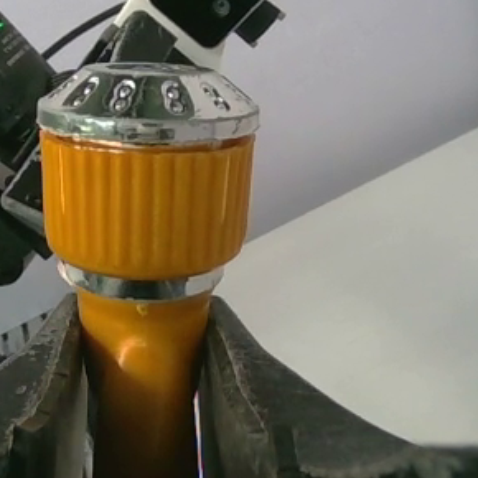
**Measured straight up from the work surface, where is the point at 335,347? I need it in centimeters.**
Its height is 0.0 cm.

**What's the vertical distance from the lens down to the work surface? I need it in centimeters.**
The camera is at 46.0 cm.

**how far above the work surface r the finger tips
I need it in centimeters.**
The drop is 37.5 cm.

